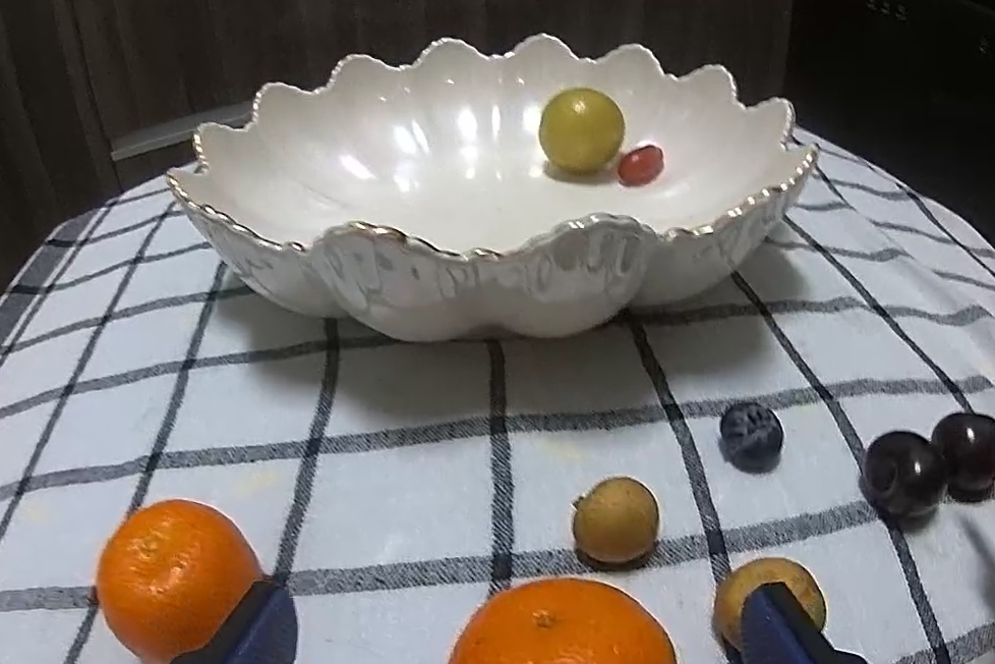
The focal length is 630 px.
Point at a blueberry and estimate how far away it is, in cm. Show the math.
Location: (754, 436)
Edges: (751, 402), (751, 471)
Size in pixels = 471 - 402 = 69 px
Physical size: about 2.1 cm
Depth = focal length * physical size / size in pixels = 630 * 2.1 / 69 = 19.2 cm
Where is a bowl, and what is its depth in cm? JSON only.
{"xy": [386, 197], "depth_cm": 32.1}
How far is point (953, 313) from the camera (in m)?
0.237
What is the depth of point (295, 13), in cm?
63.8
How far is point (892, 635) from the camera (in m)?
0.140
